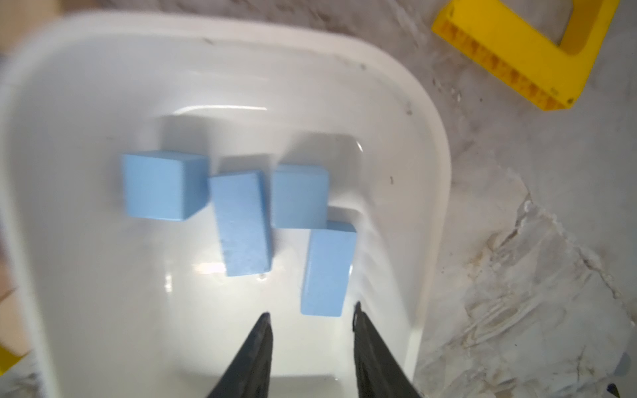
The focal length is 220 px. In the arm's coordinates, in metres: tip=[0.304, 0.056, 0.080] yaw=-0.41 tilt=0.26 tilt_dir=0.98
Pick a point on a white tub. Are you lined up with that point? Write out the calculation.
White tub: pixel (105, 76)
Spot straight below the gripper: (311, 264)
Gap right in the picture ≈ -0.081 m
Gap up in the picture ≈ 0.093 m
Picture right, in the arm's axes = (cos(yaw), sin(yaw)) = (cos(-0.41), sin(-0.41)) = (0.917, -0.399)
Picture up, in the arm's axes = (-sin(yaw), cos(yaw)) = (0.399, 0.917)
Move = gap right × picture right + gap up × picture up = -0.081 × (0.917, -0.399) + 0.093 × (0.399, 0.917) = (-0.037, 0.118) m
Target = tip + move = (0.304, 0.056) + (-0.037, 0.118) = (0.267, 0.174) m
Length of the move = √((-0.037)² + 0.118²) = 0.124 m
Lined up (within 0.02 m)? 0.124 ≥ 0.02, so no
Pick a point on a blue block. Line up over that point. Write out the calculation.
Blue block: pixel (164, 176)
Spot straight below the gripper: (311, 264)
Gap right in the picture ≈ -0.074 m
Gap up in the picture ≈ 0.056 m
Picture right, in the arm's axes = (cos(yaw), sin(yaw)) = (cos(-0.41), sin(-0.41)) = (0.917, -0.399)
Picture up, in the arm's axes = (-sin(yaw), cos(yaw)) = (0.399, 0.917)
Move = gap right × picture right + gap up × picture up = -0.074 × (0.917, -0.399) + 0.056 × (0.399, 0.917) = (-0.046, 0.081) m
Target = tip + move = (0.304, 0.056) + (-0.046, 0.081) = (0.258, 0.137) m
Length of the move = √((-0.046)² + 0.081²) = 0.093 m
Lined up before moving (within 0.02 m)? 0.093 ≥ 0.02, so no
